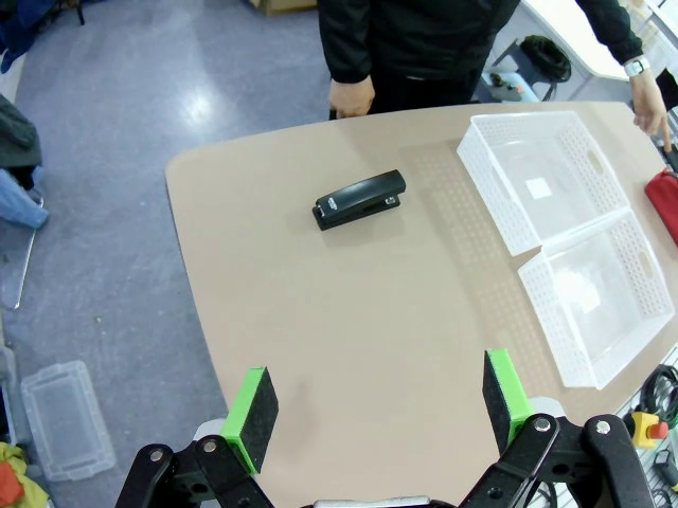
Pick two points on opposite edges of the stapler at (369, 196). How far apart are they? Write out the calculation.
True span ~ 12.2 cm
Edge pixels: (313, 215), (406, 184)
Span in pixels = sqrt((406 - 313)**2 + (215 - 184)**2) = 98 px
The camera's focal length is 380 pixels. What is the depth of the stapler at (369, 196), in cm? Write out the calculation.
Depth = focal length * true span / span in pixels = 380 * 12.2 / 98 = 47.3 cm
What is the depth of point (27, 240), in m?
1.187
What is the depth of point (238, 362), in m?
0.405
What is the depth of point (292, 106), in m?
1.693
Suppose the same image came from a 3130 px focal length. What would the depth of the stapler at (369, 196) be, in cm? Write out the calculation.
Depth = focal length * true span / span in pixels = 3130 * 12.2 / 98 = 389.7 cm
